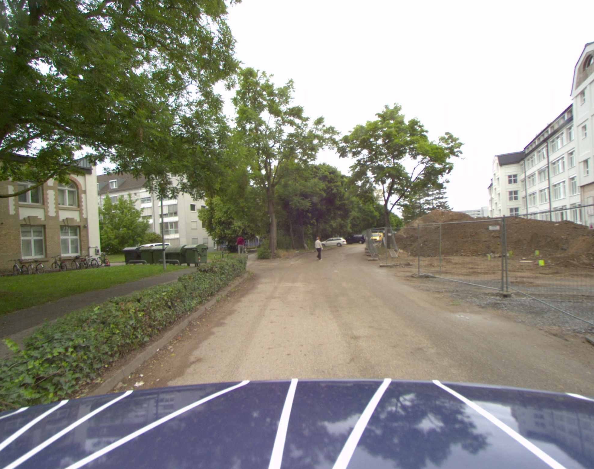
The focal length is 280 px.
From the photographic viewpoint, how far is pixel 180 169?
5723mm

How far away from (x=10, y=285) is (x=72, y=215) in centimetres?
1088

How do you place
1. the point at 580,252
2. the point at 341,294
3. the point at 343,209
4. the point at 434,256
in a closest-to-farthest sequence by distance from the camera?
the point at 341,294 → the point at 580,252 → the point at 434,256 → the point at 343,209

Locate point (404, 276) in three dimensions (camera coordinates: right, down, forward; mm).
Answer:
(4473, 1768, 11488)

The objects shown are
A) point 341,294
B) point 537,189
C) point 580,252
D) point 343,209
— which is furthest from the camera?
point 537,189

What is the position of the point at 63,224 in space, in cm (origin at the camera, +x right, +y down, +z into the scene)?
(-1687, -69, 1978)

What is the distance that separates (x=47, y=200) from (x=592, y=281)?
94.3 feet

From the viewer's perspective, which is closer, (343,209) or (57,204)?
(57,204)

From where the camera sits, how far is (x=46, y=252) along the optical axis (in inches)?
742

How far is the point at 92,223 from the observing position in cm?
2136

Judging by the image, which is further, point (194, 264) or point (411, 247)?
point (411, 247)

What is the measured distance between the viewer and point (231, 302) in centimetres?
762

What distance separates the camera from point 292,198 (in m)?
24.4

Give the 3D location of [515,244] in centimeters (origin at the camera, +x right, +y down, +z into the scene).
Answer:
(1244, 61, 1580)

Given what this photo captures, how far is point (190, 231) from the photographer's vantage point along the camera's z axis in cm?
4882

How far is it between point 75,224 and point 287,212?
1713 centimetres

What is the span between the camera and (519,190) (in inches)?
2584

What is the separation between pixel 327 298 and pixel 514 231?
15.0 meters

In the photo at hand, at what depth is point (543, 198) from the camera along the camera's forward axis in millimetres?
53206

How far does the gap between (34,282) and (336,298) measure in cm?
1345

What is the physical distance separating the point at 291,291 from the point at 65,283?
9731 millimetres

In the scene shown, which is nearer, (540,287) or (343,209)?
(540,287)

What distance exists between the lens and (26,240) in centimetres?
1807
